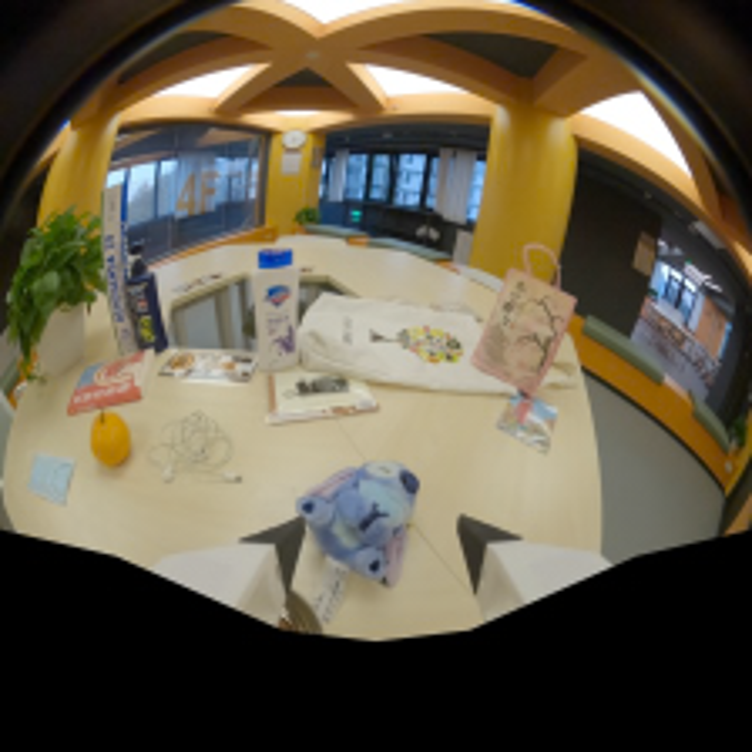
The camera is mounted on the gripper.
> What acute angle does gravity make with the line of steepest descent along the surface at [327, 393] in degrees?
89 deg
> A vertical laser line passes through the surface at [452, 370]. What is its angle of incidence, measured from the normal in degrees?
2 deg
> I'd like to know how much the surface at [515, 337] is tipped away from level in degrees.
69 deg
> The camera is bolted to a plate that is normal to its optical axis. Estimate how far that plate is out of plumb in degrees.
35 deg
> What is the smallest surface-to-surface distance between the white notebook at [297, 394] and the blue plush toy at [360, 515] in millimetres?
140 mm
